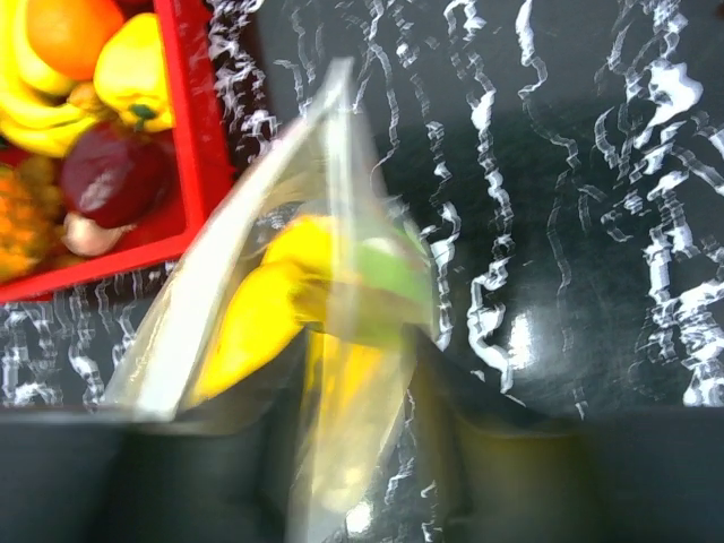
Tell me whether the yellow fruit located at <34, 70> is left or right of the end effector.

left

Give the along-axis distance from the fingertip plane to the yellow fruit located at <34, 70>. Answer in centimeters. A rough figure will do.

approximately 30 centimeters

